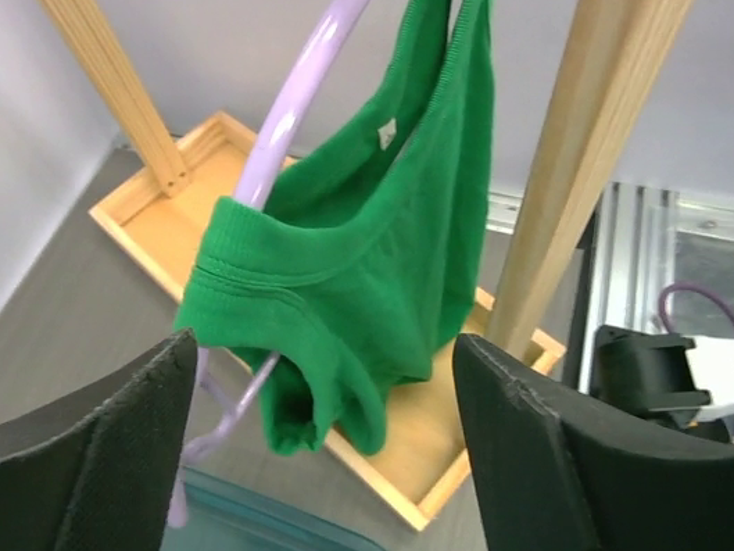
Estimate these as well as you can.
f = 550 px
Weighing the point at (192,88) against the point at (543,407) for camera distance, the nearer is the point at (543,407).
The distance from the camera to the point at (648,286) is 64.7 cm.
Of the point at (154,324) and the point at (246,260), the one nearer the lens is the point at (246,260).
For the point at (579,11) versus the point at (260,276), closer to the camera is the point at (579,11).
